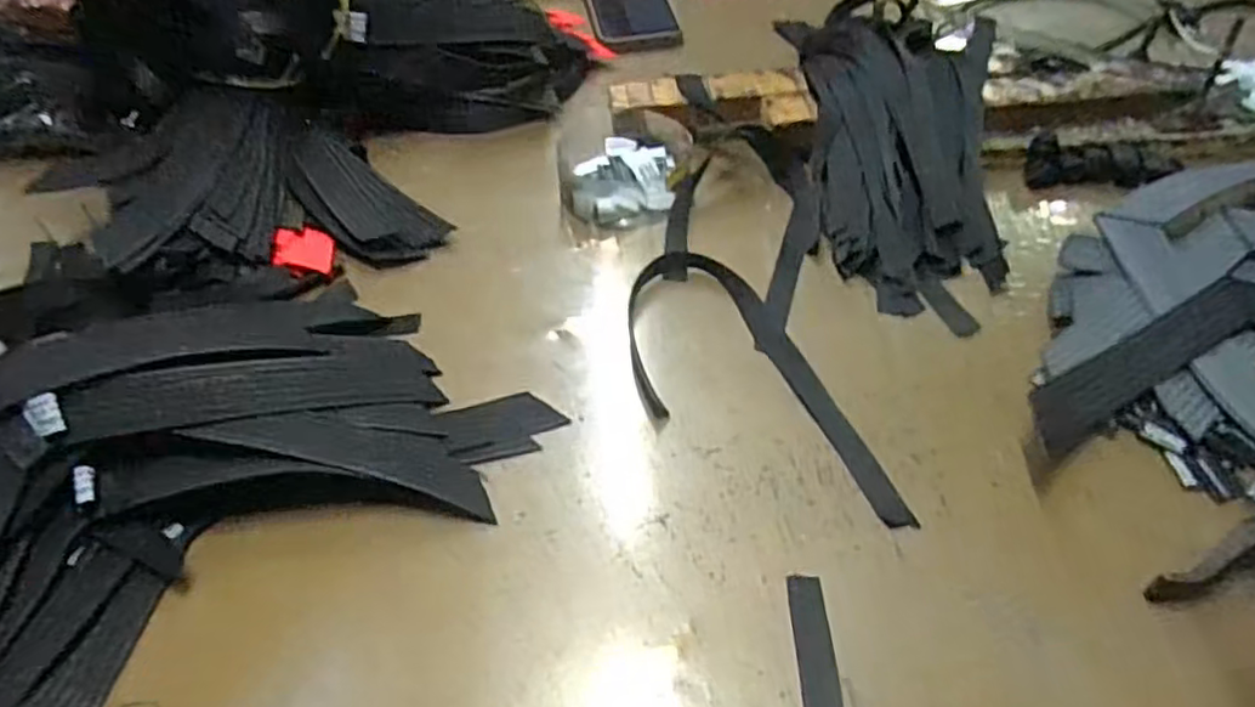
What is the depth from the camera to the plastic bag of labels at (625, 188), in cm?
58.1
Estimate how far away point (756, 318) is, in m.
0.473
